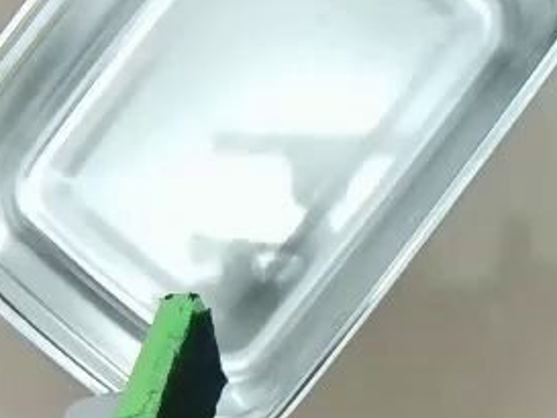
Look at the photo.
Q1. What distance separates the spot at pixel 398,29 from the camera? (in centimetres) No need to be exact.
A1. about 25 cm

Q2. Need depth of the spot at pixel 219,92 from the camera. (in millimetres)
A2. about 248 mm

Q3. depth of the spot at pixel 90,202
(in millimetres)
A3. about 251 mm

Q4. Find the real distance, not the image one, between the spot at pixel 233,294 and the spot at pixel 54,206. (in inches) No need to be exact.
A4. about 3 in

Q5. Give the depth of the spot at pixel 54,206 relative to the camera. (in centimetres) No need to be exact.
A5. about 25 cm

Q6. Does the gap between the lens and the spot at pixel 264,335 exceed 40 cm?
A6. no

